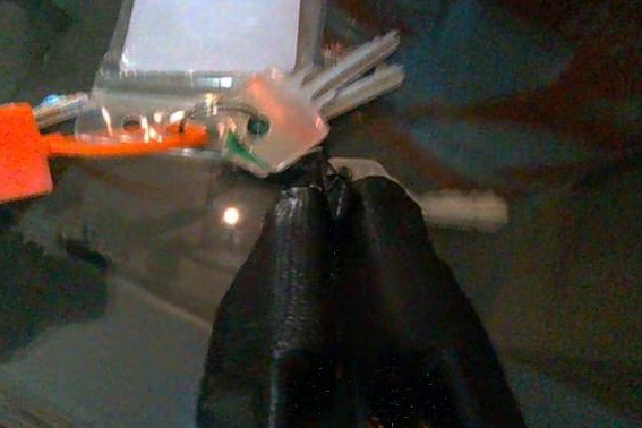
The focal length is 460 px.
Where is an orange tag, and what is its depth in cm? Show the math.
Location: (15, 150)
Endpoints: (1, 106), (27, 196)
Size in pixels = √((27 - 1)² + (196 - 106)²) = 94 px
Real size ≈ 2.4 cm
Depth = focal length · real size / size in pixels = 460 · 2.4 / 94 = 11.7 cm
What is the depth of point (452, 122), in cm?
11.2
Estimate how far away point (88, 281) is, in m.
0.111
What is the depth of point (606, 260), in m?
0.097
